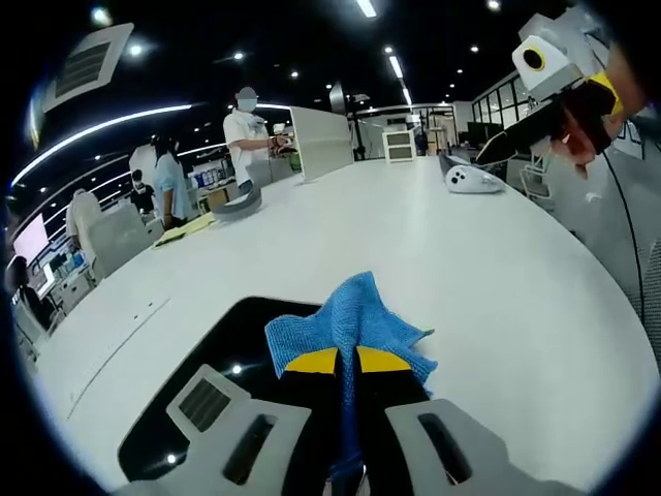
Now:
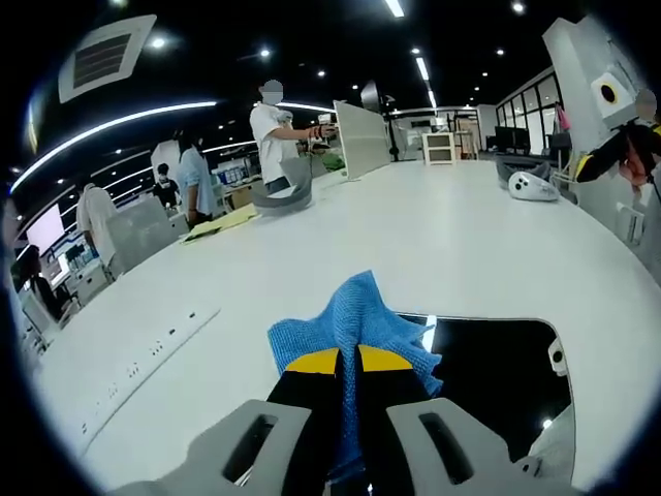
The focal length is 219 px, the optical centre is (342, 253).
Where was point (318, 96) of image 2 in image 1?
[294, 96]
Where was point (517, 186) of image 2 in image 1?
[454, 180]
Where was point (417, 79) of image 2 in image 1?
[391, 77]
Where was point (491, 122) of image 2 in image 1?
[466, 118]
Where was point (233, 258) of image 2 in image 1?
[188, 260]
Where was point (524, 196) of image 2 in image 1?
[461, 190]
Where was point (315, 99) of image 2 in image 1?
[291, 99]
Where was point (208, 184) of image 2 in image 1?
[182, 188]
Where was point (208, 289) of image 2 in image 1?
[165, 285]
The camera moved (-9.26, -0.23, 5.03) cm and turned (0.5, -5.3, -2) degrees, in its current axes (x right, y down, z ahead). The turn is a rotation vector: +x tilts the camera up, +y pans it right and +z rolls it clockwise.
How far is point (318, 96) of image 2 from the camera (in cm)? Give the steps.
Match in image 1: (294, 96)
Lens distortion: too large to triangulate
Estimated depth: about 454.1 cm
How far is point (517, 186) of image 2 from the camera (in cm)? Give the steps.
Match in image 1: (454, 180)
Lens distortion: too large to triangulate
Estimated depth: about 35.2 cm
